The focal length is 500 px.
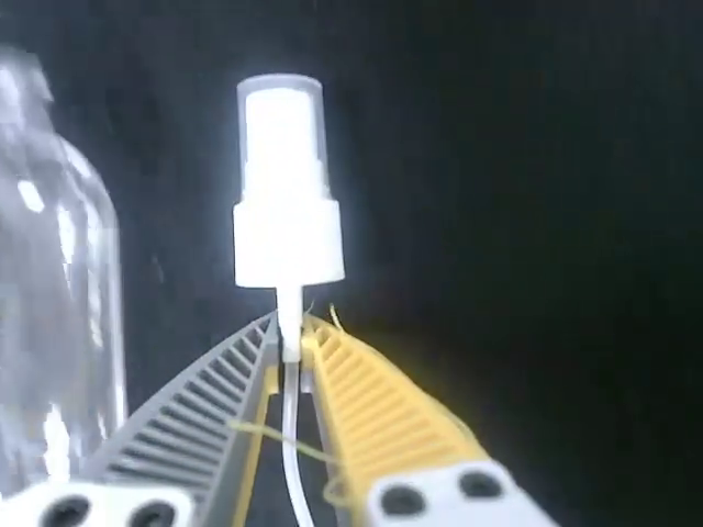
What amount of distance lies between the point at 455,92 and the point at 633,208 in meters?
0.050

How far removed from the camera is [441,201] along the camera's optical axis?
0.394ft

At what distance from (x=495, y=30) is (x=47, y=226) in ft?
0.389

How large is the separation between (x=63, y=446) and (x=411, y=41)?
141 mm

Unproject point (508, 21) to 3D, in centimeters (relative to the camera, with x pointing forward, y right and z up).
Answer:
(11.3, 3.8, 5.3)

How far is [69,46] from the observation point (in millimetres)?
121

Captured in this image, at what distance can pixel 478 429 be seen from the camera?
0.421ft

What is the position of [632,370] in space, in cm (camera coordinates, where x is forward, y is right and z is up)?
(12.3, 7.2, -2.8)

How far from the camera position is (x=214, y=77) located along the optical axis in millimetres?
119

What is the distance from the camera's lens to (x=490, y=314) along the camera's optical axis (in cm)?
12.4

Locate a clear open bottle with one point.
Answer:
(51, 276)

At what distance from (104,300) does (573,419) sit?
0.124m

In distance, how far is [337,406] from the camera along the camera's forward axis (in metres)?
0.095

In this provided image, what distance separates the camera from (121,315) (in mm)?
131

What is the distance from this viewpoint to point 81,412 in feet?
0.451
